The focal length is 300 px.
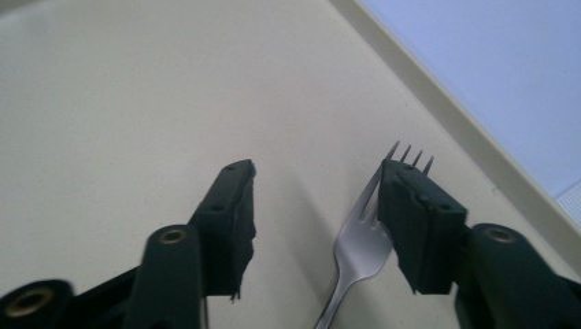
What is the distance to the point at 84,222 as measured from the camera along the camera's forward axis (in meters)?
0.154

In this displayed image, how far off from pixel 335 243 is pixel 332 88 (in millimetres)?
90

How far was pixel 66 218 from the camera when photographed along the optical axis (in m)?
0.155

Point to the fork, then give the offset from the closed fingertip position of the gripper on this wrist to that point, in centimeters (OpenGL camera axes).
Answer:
(356, 247), offset (2.3, -3.3, -2.9)

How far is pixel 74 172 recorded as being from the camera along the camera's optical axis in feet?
0.543

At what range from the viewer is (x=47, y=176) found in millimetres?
165

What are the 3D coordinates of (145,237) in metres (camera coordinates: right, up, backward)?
(-0.073, -0.037, -0.149)

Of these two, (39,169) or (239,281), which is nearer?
(239,281)

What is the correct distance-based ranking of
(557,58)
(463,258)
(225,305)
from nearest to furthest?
1. (463,258)
2. (225,305)
3. (557,58)

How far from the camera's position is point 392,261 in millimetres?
138

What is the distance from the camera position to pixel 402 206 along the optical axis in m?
0.085

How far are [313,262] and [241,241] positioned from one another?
7.0 cm

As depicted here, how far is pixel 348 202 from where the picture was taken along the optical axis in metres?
0.151

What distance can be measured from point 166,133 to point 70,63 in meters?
0.094

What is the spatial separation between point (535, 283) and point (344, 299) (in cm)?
9.2

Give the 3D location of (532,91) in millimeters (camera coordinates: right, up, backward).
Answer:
(141, 42, -172)

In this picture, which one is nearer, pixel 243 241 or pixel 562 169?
pixel 243 241

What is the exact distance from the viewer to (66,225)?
15.3 cm
